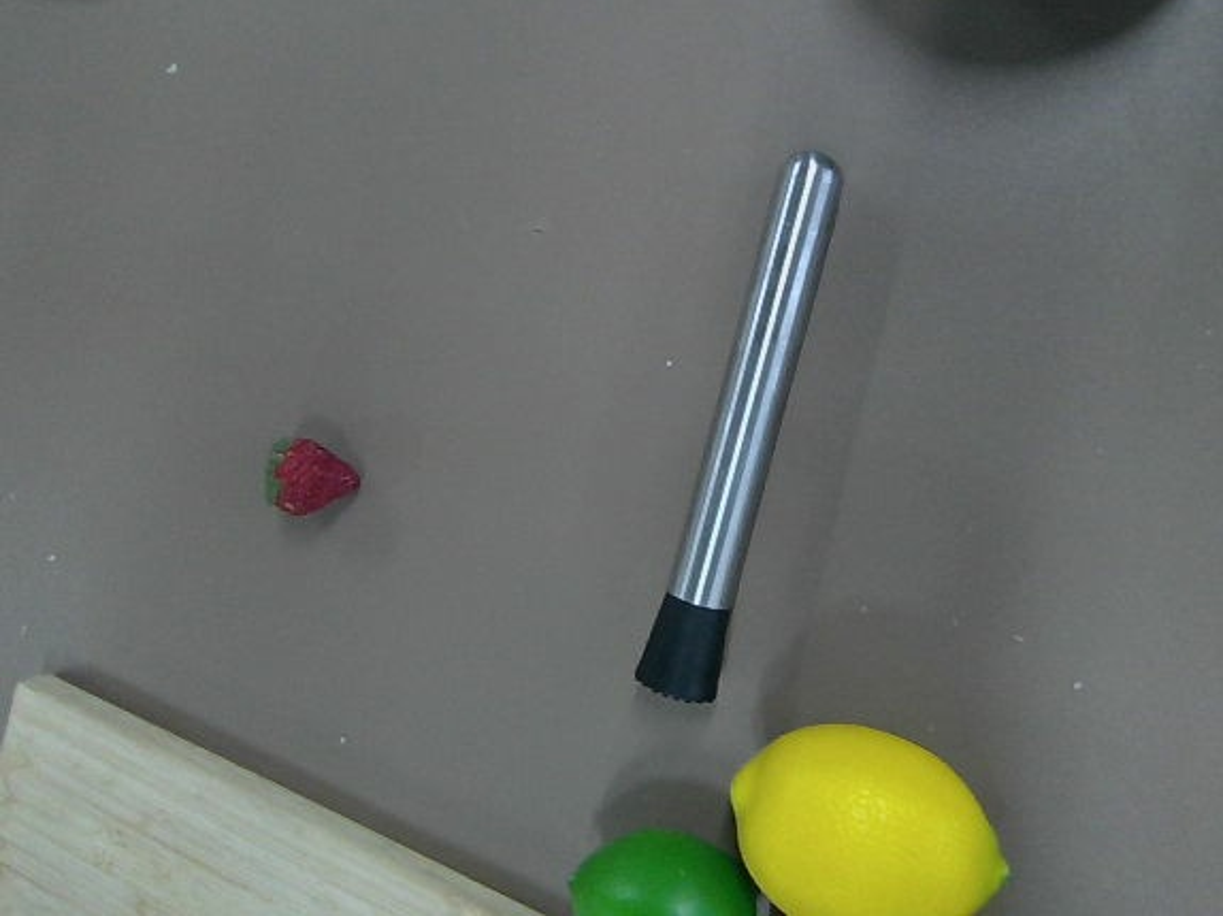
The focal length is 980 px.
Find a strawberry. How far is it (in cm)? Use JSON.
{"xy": [305, 478], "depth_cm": 40.7}
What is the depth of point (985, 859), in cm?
31.8
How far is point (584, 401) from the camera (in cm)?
40.2
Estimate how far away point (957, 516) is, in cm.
36.1
